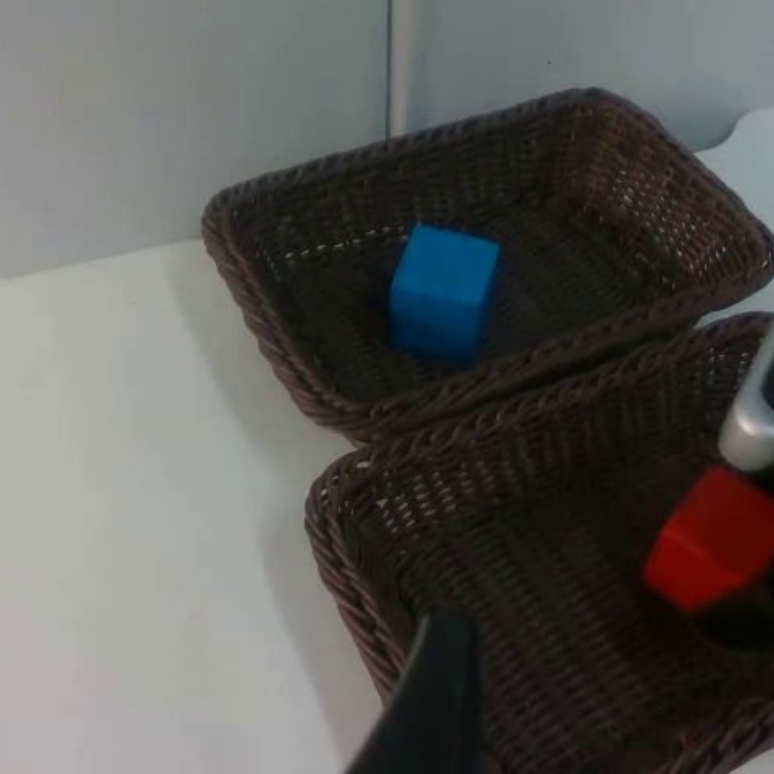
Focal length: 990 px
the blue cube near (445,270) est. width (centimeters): 5.2
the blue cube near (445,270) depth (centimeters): 53.5
